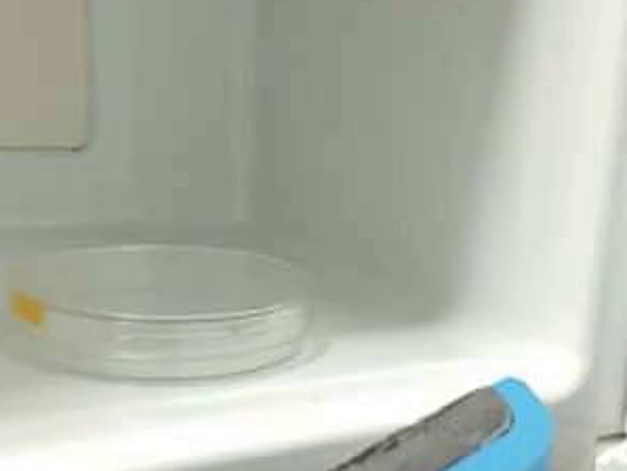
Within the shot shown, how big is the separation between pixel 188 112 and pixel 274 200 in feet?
0.193

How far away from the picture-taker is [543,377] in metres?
0.262

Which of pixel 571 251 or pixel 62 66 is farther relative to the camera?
pixel 62 66

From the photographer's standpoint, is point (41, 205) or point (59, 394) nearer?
point (59, 394)

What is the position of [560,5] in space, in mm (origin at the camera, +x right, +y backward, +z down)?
(71, -271, -66)

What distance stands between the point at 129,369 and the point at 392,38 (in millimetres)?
170

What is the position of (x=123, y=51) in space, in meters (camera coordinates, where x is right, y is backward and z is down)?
(-0.086, -0.449, -0.084)

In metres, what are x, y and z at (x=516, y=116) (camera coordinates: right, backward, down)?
(0.062, -0.289, -0.037)

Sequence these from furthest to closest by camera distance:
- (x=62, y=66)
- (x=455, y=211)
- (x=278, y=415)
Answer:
(x=62, y=66) > (x=455, y=211) > (x=278, y=415)

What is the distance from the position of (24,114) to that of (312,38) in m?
0.135

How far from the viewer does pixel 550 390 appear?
25.9 centimetres

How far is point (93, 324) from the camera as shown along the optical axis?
9.76 inches

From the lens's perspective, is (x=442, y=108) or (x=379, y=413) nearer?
(x=379, y=413)

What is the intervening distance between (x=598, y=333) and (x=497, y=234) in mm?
51

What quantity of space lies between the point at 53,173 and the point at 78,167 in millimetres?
11

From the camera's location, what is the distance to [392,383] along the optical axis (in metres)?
0.254

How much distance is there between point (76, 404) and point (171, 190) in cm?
24.4

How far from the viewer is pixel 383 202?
0.364m

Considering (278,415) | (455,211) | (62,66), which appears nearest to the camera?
(278,415)

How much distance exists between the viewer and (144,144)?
460 millimetres

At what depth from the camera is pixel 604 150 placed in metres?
0.256

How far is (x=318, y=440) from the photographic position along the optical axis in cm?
22.0

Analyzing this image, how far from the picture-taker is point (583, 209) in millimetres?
263
